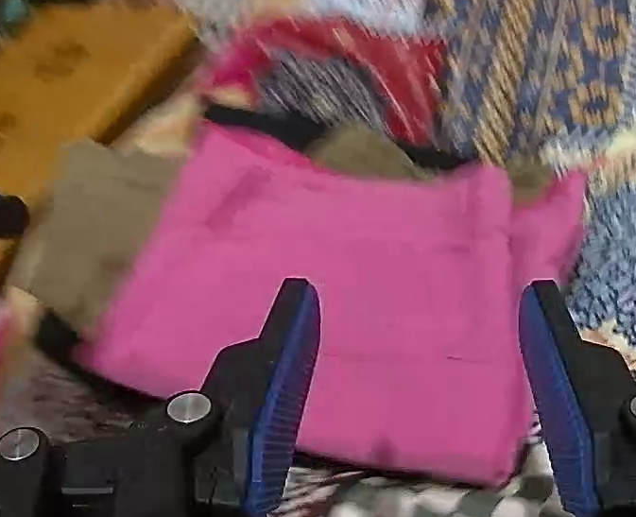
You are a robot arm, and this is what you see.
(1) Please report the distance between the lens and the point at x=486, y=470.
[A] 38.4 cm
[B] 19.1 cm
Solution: [B] 19.1 cm
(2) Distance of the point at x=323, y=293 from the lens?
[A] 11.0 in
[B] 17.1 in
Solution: [A] 11.0 in
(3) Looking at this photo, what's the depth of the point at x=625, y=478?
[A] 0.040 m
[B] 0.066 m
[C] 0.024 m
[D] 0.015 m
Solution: [B] 0.066 m
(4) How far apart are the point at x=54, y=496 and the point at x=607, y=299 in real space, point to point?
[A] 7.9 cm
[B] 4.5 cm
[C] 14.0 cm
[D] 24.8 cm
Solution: [D] 24.8 cm
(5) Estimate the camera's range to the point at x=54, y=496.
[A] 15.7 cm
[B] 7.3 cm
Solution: [B] 7.3 cm
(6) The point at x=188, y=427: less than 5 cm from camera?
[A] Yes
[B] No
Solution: [B] No
